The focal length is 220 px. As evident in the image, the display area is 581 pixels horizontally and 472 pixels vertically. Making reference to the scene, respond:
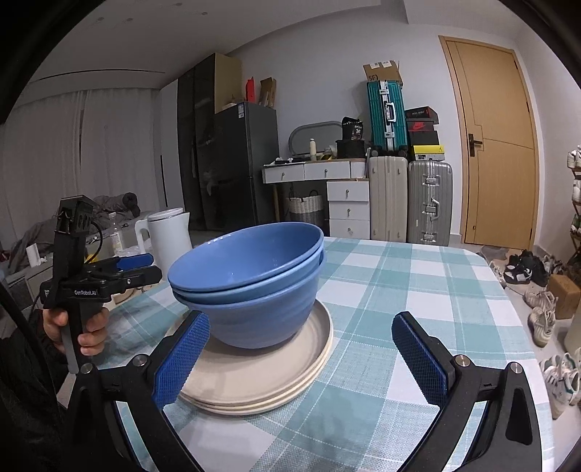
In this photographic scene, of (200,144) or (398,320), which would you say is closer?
(398,320)

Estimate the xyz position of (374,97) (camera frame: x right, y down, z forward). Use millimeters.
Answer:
(664, -1357, 1562)

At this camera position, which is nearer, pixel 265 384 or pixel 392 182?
pixel 265 384

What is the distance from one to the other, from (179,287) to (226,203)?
2.618 metres

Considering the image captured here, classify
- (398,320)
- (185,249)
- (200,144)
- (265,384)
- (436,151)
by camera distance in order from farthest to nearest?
(200,144) > (436,151) > (185,249) > (265,384) > (398,320)

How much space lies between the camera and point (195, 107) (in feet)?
7.856

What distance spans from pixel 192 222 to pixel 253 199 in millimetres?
1419

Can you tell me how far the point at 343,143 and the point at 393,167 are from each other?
0.506 meters

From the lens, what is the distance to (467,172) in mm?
1764

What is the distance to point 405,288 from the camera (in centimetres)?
39.5

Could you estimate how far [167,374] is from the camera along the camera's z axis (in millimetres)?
62

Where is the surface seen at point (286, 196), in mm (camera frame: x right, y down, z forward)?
(-155, -598, 2479)

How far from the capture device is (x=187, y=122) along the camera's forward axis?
256.0 centimetres

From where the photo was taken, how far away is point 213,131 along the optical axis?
93.52 inches

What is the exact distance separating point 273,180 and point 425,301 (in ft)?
6.989

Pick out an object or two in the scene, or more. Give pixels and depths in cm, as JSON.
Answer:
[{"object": "red shoebox", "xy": [420, 125], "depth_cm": 156.7}, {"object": "cardboard box", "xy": [381, 72], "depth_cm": 152.3}, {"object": "black bag", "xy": [353, 132], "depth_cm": 176.5}]

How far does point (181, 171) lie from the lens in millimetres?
2931

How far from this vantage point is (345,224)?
6.823 ft
